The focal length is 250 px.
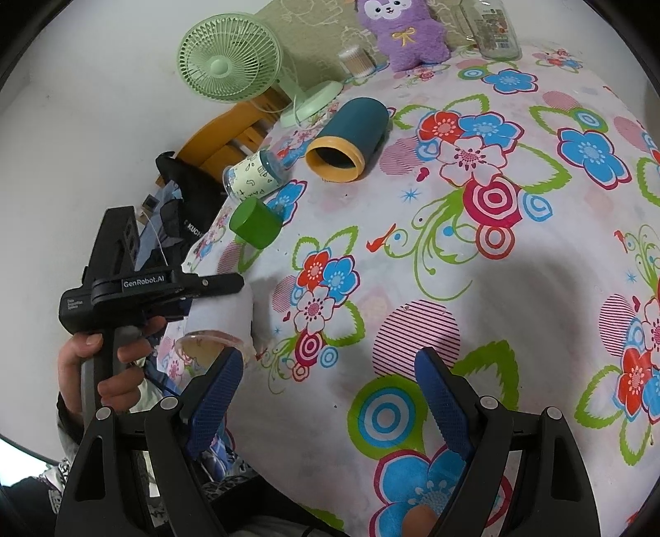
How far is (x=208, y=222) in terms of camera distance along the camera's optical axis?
948mm

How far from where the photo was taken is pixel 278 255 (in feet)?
0.921

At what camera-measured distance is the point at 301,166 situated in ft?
1.154

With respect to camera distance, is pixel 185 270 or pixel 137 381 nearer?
pixel 137 381

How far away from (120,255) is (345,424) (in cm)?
23.0

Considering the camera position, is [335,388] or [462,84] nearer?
[335,388]

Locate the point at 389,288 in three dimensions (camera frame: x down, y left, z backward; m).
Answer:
(0.004, -0.045, -0.182)

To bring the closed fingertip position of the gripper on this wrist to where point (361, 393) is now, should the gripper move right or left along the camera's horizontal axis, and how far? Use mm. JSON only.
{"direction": "right", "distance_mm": 22}

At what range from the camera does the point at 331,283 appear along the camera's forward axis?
8.54 inches

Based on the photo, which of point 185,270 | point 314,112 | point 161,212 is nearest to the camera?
point 314,112

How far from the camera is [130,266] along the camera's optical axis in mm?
201

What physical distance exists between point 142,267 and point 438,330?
1388 mm

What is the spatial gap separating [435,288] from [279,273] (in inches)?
6.39

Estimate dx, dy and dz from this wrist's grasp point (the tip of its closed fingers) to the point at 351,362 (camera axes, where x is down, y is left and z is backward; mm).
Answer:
(20, -16, -44)

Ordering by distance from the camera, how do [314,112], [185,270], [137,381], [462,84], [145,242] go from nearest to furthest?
[137,381] → [462,84] → [314,112] → [185,270] → [145,242]

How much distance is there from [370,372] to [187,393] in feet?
0.387

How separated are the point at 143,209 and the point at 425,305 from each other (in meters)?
1.496

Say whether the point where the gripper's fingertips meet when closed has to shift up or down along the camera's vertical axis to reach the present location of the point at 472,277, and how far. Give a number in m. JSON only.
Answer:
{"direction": "up", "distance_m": 0.040}

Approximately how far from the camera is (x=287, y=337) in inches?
8.62

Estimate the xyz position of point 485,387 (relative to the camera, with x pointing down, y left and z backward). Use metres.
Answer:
(0.059, -0.089, -0.115)

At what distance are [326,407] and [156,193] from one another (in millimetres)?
1497

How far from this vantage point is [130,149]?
2.981 feet

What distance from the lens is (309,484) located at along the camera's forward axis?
14.3 centimetres

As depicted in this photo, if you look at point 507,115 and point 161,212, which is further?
point 161,212

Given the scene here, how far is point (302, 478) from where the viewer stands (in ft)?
0.486

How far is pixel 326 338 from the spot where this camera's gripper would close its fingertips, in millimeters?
66

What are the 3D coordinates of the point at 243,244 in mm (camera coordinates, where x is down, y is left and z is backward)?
(-54, 119, -344)
